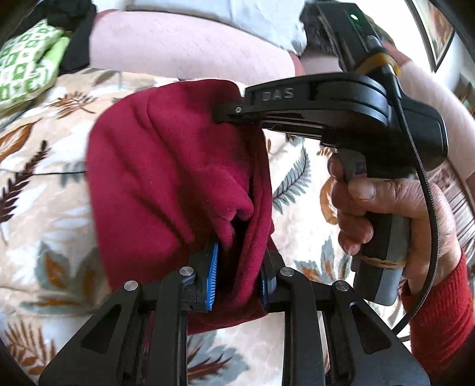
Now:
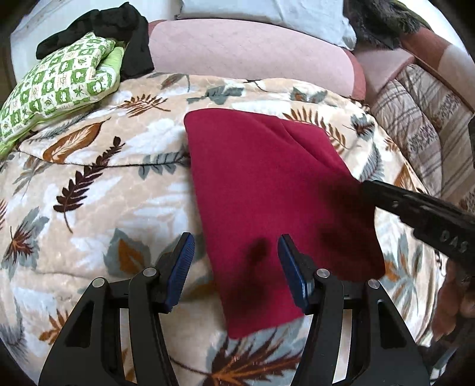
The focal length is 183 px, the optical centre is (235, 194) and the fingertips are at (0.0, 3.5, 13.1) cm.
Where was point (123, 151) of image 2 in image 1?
[48, 157]
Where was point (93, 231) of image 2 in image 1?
[23, 244]
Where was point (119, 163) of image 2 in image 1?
[43, 170]
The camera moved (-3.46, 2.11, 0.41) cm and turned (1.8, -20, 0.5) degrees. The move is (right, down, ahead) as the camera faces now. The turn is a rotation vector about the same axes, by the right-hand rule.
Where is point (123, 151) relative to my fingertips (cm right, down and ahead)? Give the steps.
In image 1: (48, 157)
Lens distortion: too large to triangulate
Depth by eye ~ 24.6 cm
Right of the camera ~ -17.6 cm
Down from the camera ~ -6.8 cm
Offset = (right, down, depth) - fingertips = (-17.6, -6.8, 24.6) - (0.0, 3.5, 13.1) = (-17.6, -10.3, 11.5) cm
Between the fingers? no
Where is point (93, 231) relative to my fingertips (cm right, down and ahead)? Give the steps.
In image 1: (23, 244)
Lens distortion: too large to triangulate
Depth by eye ~ 17.5 cm
Right of the camera ~ -17.7 cm
Down from the camera ~ 4.6 cm
Offset = (right, down, depth) - fingertips = (-17.7, 4.6, 17.5) - (0.0, 3.5, 13.1) = (-17.7, 1.1, 4.4) cm
Between the fingers? no
